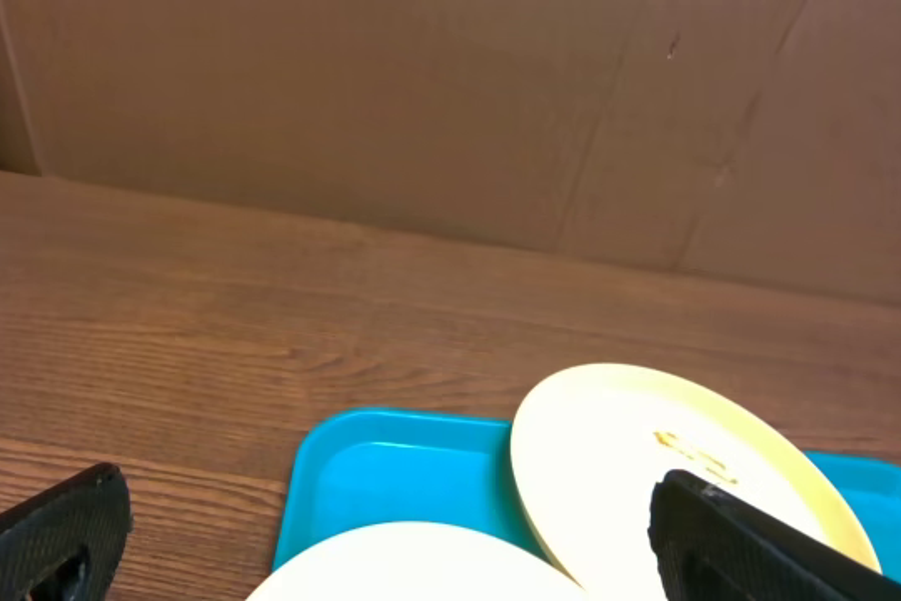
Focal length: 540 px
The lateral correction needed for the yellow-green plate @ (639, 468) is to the right.
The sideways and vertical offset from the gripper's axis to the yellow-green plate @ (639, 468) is 0.147 m right and 0.156 m down.
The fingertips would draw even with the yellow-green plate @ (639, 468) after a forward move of 0.172 m.
